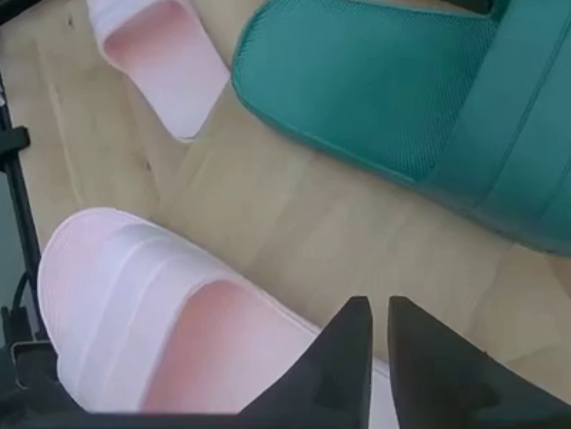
**distance from camera to the point at (197, 396) in inches? Number only.**
9.7

**Which sits in front relative to the camera, the point at (83, 289) or the point at (453, 152)?**
point at (453, 152)

**Tell me the distance from the viewpoint to the point at (411, 338). (Unit: inches) Number only.**
3.2

**Checking: how far is the point at (544, 341) from my camera right now in inches? Number only.**
12.9

